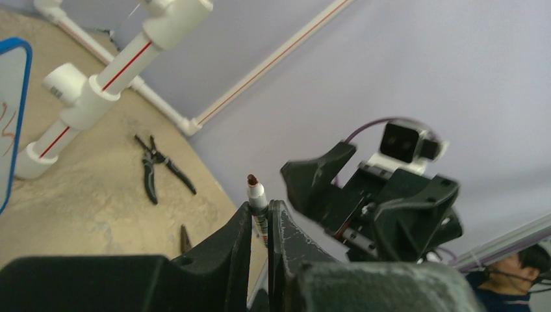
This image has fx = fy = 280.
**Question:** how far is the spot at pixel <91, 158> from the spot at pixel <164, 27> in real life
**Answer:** approximately 31.5 centimetres

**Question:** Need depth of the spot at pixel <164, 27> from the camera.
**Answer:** approximately 25.7 centimetres

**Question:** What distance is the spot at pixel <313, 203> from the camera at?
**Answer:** approximately 29.4 centimetres

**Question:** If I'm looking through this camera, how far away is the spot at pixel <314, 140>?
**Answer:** approximately 71.8 centimetres

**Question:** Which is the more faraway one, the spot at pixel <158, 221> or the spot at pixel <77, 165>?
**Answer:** the spot at pixel <158, 221>

